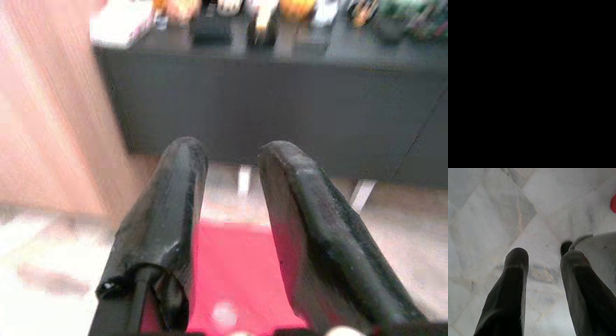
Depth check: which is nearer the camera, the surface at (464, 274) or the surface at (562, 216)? Should be the surface at (562, 216).
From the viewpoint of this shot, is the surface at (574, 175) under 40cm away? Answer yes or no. No.
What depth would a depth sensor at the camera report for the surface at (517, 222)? Looks like 65.4cm.
